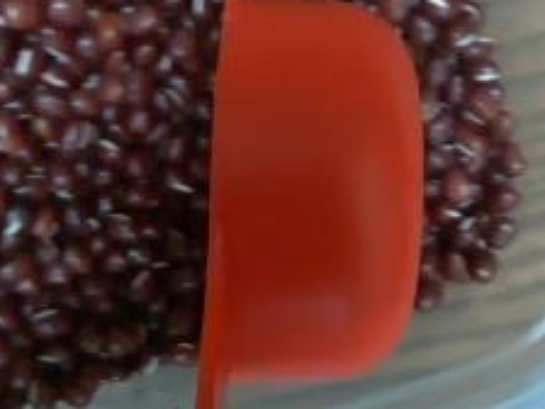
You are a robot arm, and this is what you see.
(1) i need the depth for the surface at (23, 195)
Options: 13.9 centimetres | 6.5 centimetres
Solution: 13.9 centimetres
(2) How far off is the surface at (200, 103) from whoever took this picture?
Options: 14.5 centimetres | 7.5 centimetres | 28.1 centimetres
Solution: 14.5 centimetres
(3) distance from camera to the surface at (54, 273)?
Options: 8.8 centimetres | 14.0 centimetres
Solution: 14.0 centimetres
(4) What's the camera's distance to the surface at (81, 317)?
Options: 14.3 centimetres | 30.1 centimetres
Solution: 14.3 centimetres
